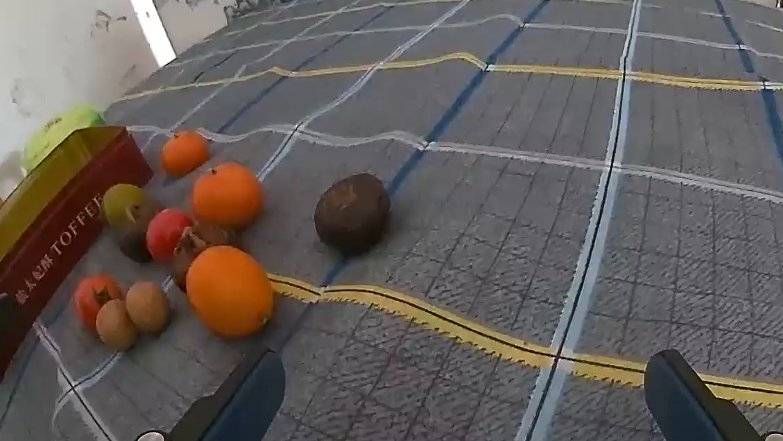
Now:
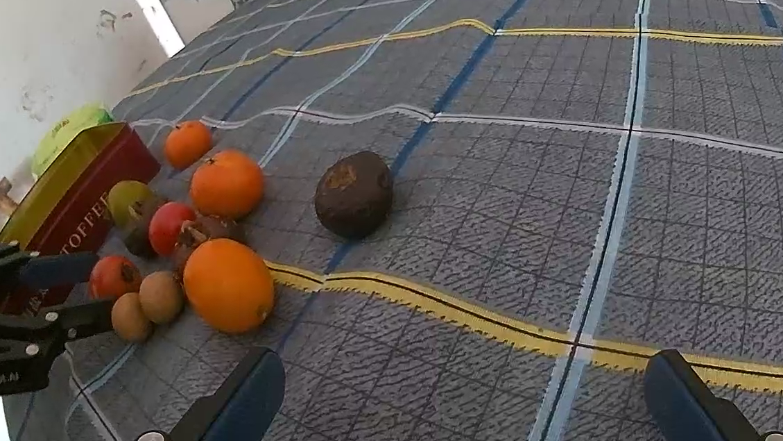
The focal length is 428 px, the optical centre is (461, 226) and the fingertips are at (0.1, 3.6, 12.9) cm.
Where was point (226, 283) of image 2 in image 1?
[229, 288]
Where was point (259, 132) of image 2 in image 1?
[257, 147]
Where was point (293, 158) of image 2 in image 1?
[289, 175]
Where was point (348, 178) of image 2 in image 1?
[349, 197]
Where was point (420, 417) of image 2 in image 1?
[415, 419]
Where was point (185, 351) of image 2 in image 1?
[182, 353]
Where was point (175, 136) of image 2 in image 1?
[172, 144]
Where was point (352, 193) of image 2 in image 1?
[353, 211]
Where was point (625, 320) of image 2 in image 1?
[603, 336]
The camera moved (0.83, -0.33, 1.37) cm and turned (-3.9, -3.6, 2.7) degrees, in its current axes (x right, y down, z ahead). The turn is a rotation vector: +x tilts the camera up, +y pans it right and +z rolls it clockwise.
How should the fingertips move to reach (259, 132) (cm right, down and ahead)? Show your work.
Match in image 1: (257, 147)
Lens distortion: large, but it has little effect on this depth
With the camera's turn undone = (257, 147) rotated by (3.9, 3.6, -2.7) degrees = (282, 128)
Parallax in x = 282 - 259 = 23 px
Pixels from centre = 282 - 461 = -179 px
Depth = (focal length * move right - pixels from centre * move ahead) / parallax = (428 * 0.83 - (-179) * 1.37) / 23 = (355.24 - (-245.23)) / 23 = 600.47 / 23 = 26.1 cm
Right of the camera ≈ -13.6 cm
Down from the camera ≈ -6.3 cm
From the fingertips = (right, down, depth) - fingertips = (-13.6, -6.3, 26.1) - (0.1, 3.6, 12.9) = (-13.7, -9.9, 13.2) cm
Between the fingers? no
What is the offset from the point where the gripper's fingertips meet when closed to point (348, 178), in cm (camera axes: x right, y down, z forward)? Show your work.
Match in image 1: (349, 197)
Lens distortion: small
With the camera's turn undone = (349, 197) rotated by (3.9, 3.6, -2.7) degrees = (375, 173)
Parallax in x = 375 - 348 = 27 px
Pixels from centre = 375 - 461 = -86 px
Depth = (focal length * move right - pixels from centre * move ahead) / parallax = (428 * 0.83 - (-86) * 1.37) / 27 = (355.24 - (-117.82)) / 27 = 473.06 / 27 = 17.5 cm
Right of the camera ≈ -4.8 cm
Down from the camera ≈ -2.0 cm
From the fingertips = (right, down, depth) - fingertips = (-4.8, -2.0, 17.5) - (0.1, 3.6, 12.9) = (-4.9, -5.6, 4.6) cm
Between the fingers? no
